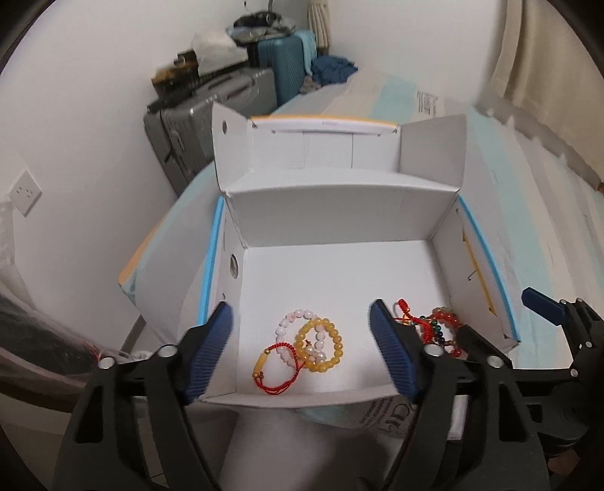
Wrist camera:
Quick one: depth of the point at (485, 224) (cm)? ~40 cm.
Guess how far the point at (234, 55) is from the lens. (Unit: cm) ~53 cm.
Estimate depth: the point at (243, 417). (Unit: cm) ~64 cm.
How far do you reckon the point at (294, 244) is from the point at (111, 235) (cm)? ~67 cm.
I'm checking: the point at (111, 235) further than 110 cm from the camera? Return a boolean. False
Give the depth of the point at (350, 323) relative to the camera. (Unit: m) ~0.30 m.
